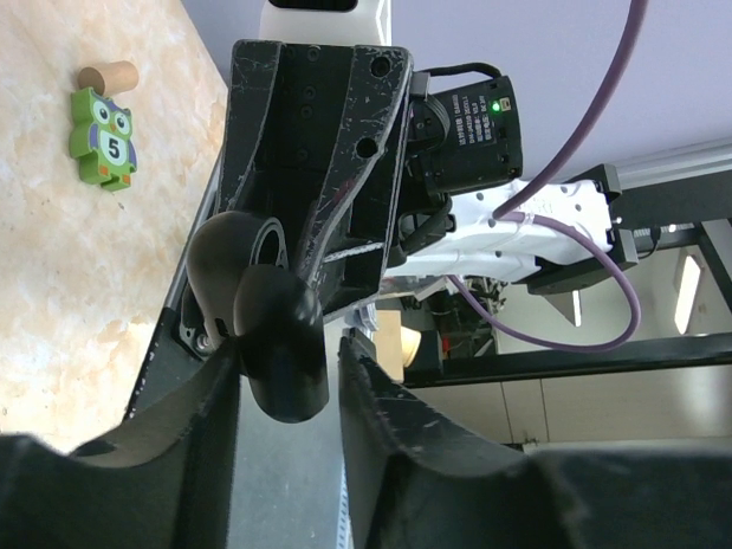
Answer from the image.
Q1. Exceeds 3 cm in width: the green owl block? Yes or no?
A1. Yes.

